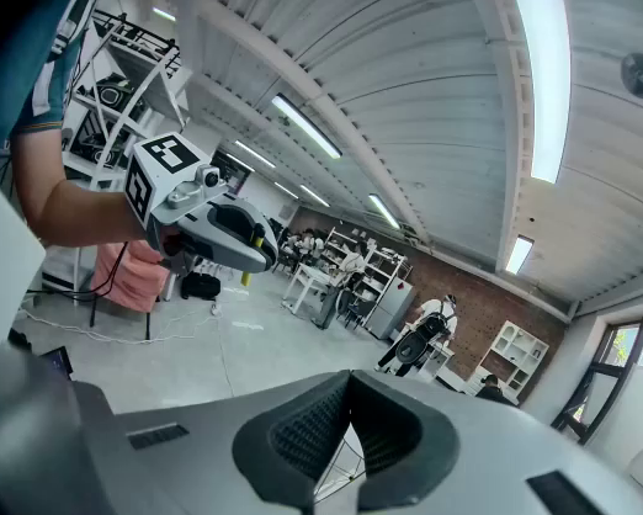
### From this vantage point, how far off is the point at x=260, y=157? In feet, please. Number only.
19.5

### From this vantage point, how far off is the point at x=382, y=132? In feet, please. Number only.
8.1

### From this vantage point, how far off is the point at x=295, y=364? In feet, please. Number only.
7.3

### From this vantage point, how far off is the point at x=323, y=357? In feet, please. Number only.
8.7

### From this vantage point, how far off is the point at x=194, y=281? In feet, please. Number only.
8.3

### From this vantage point, how far off is the point at x=283, y=380? In feet, please. Number only.
6.1

